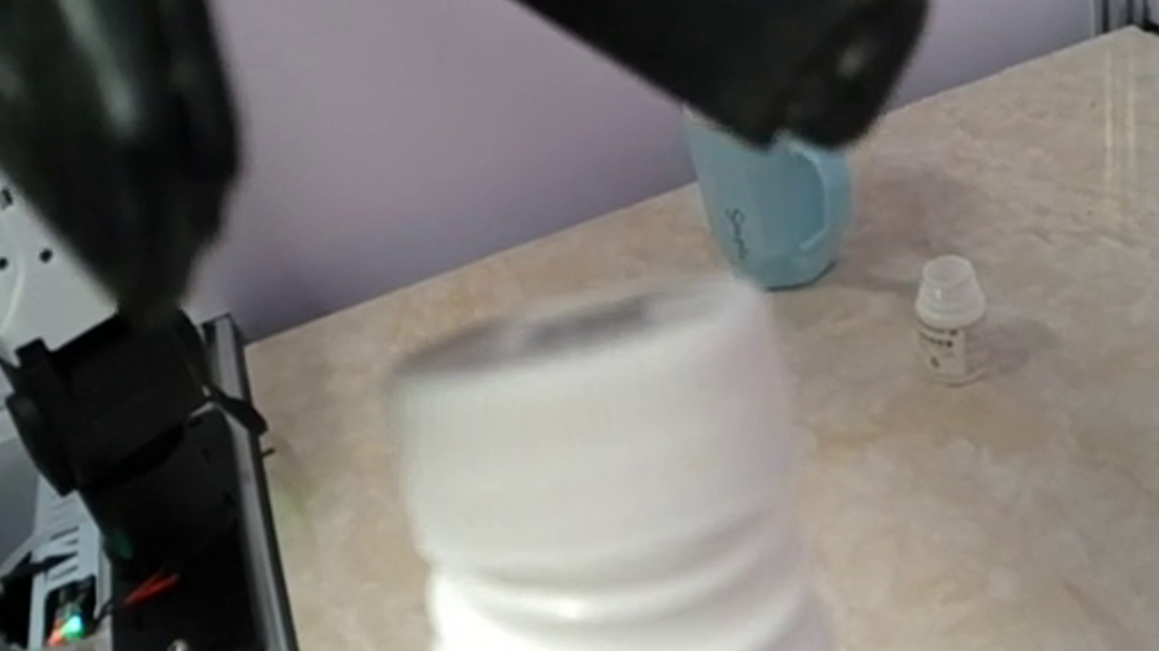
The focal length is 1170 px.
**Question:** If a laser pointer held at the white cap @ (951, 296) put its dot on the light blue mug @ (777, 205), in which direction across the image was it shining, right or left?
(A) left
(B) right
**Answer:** A

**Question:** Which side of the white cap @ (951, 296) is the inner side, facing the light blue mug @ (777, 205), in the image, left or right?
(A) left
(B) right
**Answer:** A

